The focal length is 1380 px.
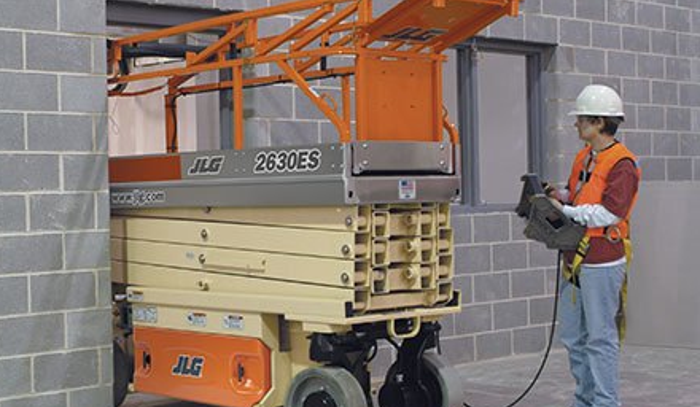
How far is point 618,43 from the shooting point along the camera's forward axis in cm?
1212

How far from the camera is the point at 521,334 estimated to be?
11.1 metres

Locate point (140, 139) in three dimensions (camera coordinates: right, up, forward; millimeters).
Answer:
(-1602, 494, 10548)

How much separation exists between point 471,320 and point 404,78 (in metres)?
3.64

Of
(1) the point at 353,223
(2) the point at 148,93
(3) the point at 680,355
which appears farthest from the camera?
(3) the point at 680,355

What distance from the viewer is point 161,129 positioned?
9.93 meters

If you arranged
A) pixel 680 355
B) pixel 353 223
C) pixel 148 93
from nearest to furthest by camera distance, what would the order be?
pixel 353 223 < pixel 148 93 < pixel 680 355

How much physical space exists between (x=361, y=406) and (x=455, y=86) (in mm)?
4480

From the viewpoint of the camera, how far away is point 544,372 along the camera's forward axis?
10195 millimetres

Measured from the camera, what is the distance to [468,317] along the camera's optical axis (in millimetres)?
10566

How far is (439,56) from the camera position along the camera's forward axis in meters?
7.55

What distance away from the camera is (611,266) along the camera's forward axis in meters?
7.77

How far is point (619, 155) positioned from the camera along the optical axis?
7.78 meters

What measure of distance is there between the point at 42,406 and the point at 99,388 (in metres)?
0.39

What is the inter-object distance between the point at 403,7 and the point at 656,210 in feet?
17.8

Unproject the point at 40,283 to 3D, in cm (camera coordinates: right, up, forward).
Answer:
(-176, -46, 783)

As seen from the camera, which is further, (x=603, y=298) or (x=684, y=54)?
(x=684, y=54)

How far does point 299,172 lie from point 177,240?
1.15 metres

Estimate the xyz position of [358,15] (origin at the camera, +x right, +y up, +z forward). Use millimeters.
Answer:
(45, 967, 7100)

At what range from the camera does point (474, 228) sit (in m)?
10.6

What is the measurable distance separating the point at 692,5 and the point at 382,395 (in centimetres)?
667

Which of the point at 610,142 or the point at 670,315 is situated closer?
the point at 610,142
